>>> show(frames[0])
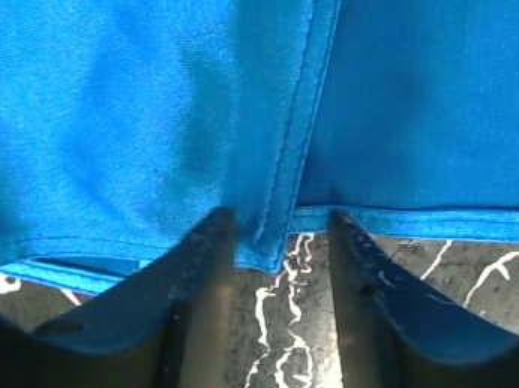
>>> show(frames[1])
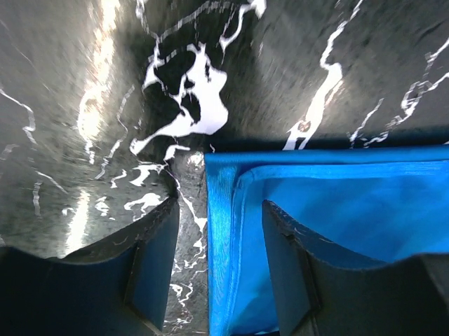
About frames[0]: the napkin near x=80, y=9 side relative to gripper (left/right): left
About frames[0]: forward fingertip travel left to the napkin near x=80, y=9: 18 mm
